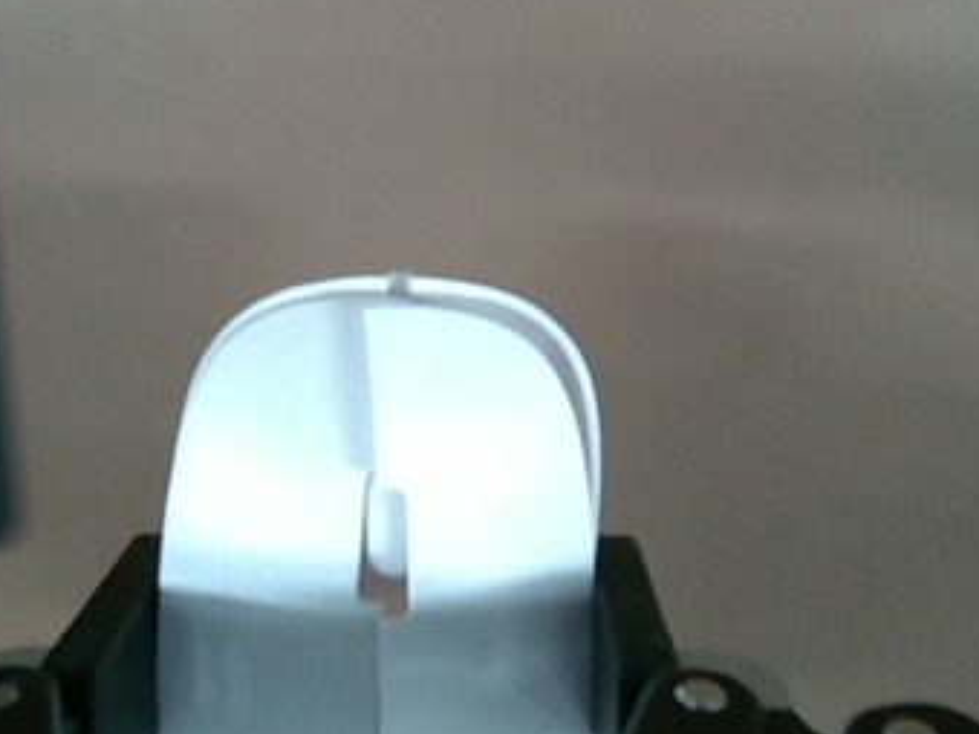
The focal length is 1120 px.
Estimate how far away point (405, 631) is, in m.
0.14
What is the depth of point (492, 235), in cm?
27.5
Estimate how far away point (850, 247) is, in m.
0.27
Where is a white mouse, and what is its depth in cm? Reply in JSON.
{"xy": [388, 466], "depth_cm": 13.9}
